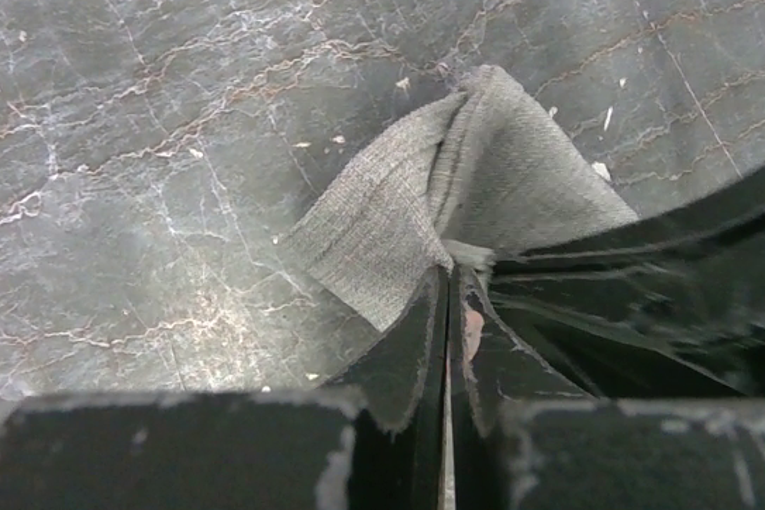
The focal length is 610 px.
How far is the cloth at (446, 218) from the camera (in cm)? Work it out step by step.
Actual size ~ 8.0 cm
Edges: (337, 295), (565, 136)
Size in pixels = sqrt((565 - 337)**2 + (295 - 136)**2) = 278 px
Distance from the camera = focal length * actual size / size in pixels = 610 * 8.0 / 278 = 17.6 cm
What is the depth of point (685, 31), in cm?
20.7
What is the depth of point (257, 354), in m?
0.179
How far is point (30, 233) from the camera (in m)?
0.167
